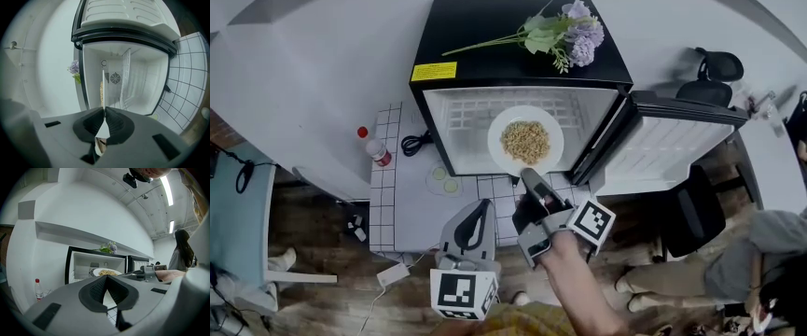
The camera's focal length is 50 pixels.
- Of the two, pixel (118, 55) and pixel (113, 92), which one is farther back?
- pixel (113, 92)
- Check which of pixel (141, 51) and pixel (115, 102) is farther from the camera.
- pixel (115, 102)
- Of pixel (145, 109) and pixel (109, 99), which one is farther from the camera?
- pixel (109, 99)
